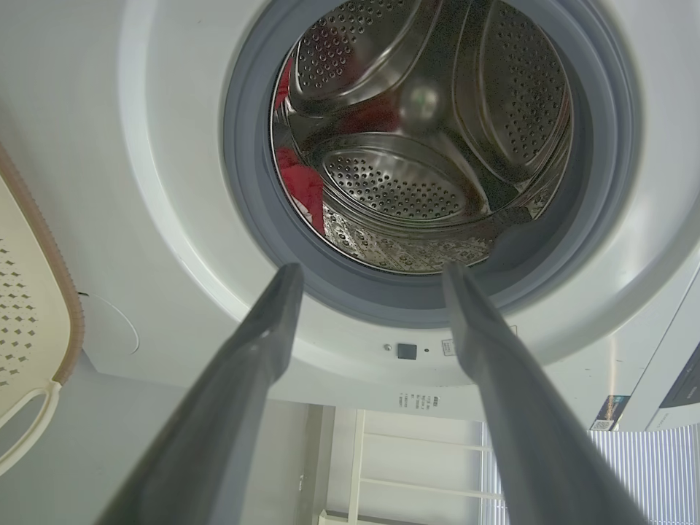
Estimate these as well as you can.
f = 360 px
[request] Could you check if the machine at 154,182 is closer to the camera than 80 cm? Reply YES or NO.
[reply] YES
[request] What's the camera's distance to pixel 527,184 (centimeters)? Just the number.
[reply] 63.1
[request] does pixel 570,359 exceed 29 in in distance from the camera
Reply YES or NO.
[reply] NO
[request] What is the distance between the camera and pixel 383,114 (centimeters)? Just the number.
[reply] 64.9
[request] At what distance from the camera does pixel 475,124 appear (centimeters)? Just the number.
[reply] 61.0
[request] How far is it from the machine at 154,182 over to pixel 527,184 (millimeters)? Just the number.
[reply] 587
